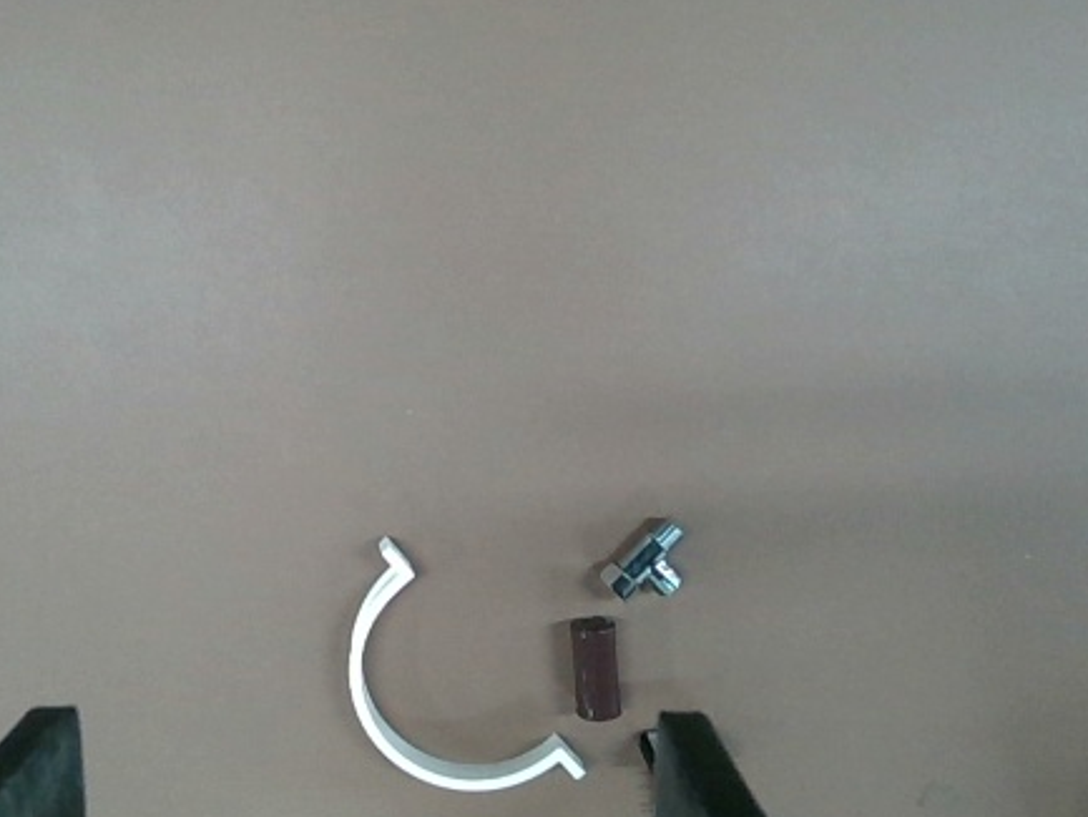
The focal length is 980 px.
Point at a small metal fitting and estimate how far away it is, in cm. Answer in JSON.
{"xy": [641, 564], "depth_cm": 62.3}
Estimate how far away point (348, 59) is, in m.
0.610
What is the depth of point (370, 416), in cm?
62.9
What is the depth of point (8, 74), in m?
0.603
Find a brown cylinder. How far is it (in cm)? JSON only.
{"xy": [599, 700], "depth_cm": 62.5}
